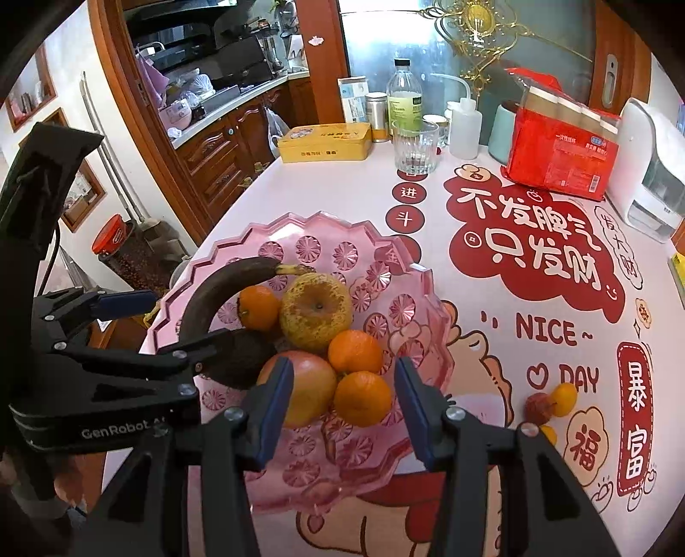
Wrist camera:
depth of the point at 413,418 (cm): 8.5
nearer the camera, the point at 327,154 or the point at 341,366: point at 341,366
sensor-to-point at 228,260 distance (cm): 27.3
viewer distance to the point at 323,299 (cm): 21.9
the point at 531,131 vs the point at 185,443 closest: point at 185,443
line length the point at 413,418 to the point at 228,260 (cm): 25.7
